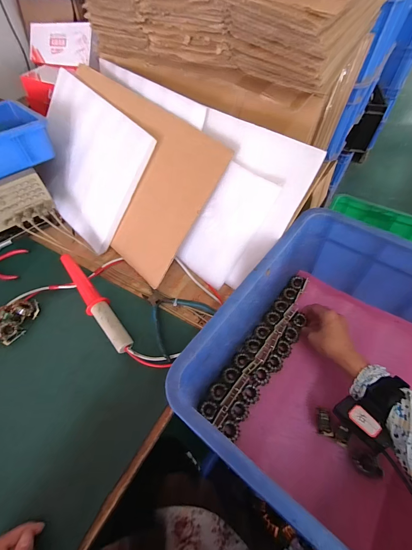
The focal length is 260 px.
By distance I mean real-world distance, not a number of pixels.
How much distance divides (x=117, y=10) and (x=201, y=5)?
0.184 m

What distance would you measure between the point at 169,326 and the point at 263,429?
0.751 ft

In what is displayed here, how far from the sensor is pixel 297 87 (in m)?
0.421

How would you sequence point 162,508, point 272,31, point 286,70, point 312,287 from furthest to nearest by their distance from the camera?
point 312,287
point 162,508
point 286,70
point 272,31

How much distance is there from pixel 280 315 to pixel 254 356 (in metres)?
0.104

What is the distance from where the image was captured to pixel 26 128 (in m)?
0.517

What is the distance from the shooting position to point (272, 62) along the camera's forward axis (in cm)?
38.9

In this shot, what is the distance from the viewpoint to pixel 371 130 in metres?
1.219

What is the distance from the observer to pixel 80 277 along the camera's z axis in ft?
1.649

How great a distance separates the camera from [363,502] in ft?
1.217

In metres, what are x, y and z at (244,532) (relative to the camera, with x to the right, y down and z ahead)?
(0.066, 0.444, 0.454)

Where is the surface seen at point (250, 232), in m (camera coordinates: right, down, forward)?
(0.078, -0.075, 0.464)

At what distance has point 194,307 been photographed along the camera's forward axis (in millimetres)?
500

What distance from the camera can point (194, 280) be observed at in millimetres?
536

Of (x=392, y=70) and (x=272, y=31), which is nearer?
(x=272, y=31)

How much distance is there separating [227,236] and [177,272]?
5.28 inches

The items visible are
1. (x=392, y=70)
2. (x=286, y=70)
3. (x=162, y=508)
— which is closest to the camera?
(x=286, y=70)

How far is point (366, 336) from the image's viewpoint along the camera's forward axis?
0.532 metres

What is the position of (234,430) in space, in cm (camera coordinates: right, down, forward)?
(4.6, 25.1, 42.5)

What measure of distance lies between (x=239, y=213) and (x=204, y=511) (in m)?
0.515

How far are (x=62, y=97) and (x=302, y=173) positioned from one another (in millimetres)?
586

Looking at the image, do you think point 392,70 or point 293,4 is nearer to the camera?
point 293,4

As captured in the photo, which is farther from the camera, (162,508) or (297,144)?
(162,508)
